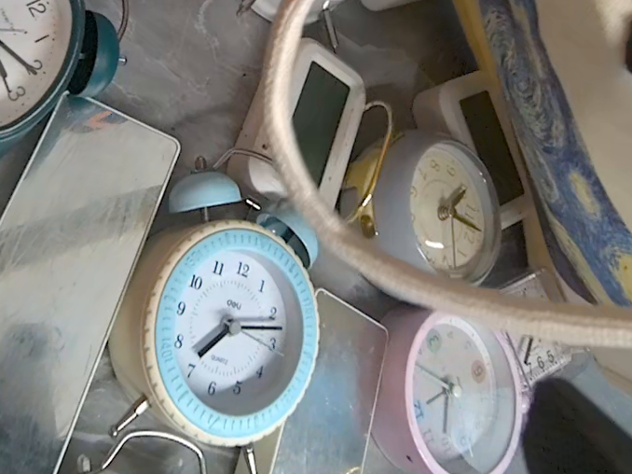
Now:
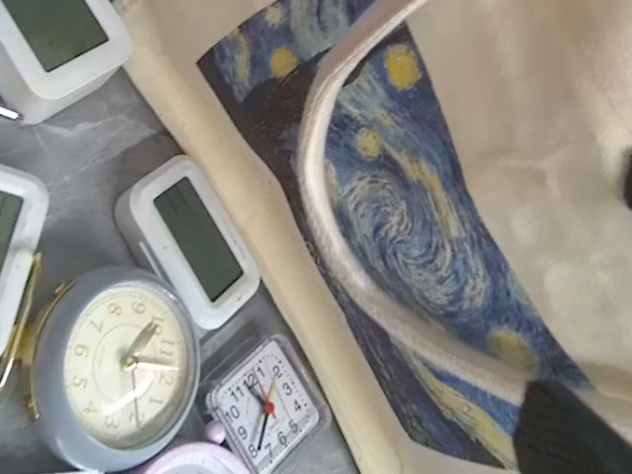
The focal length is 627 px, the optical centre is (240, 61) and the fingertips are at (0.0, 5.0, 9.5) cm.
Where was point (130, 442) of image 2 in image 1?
[442, 277]
